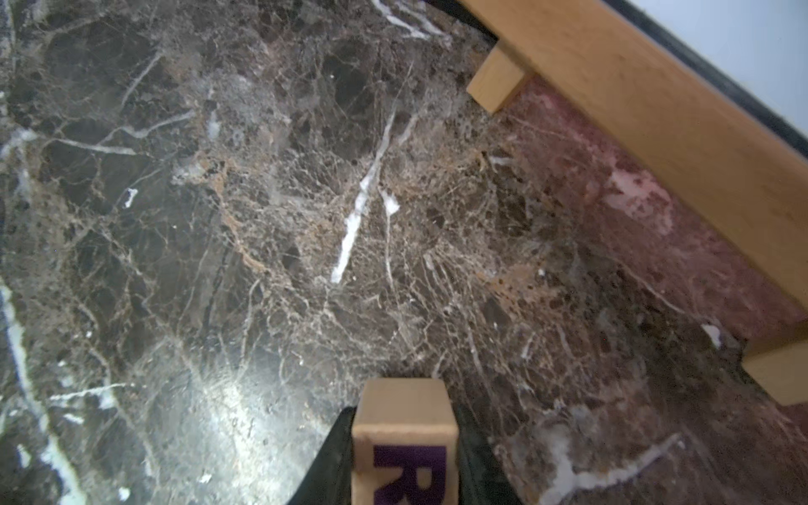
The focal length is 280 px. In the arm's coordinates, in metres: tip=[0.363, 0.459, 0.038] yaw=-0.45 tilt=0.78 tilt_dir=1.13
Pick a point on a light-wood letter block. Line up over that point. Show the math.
Light-wood letter block: pixel (405, 442)
Where the gripper would land: (402, 420)
Gap right in the image ≈ 0.001 m
Gap up in the image ≈ -0.002 m
Image right, in the arm's axes = (cos(yaw), sin(yaw)) = (cos(-0.45), sin(-0.45)) = (0.900, -0.435)
Image up, in the arm's axes = (-sin(yaw), cos(yaw)) = (0.435, 0.900)
Move = gap right · image right + gap up · image up = 0.001 · (0.900, -0.435) + (-0.002) · (0.435, 0.900) = (0.000, -0.002) m
Target = tip + move = (0.363, 0.459) + (0.000, -0.002) = (0.363, 0.457) m
Distance to move = √(0.000² + (-0.002)²) = 0.002 m
Lined up before the move (within 0.02 m)? 0.002 < 0.02, so yes
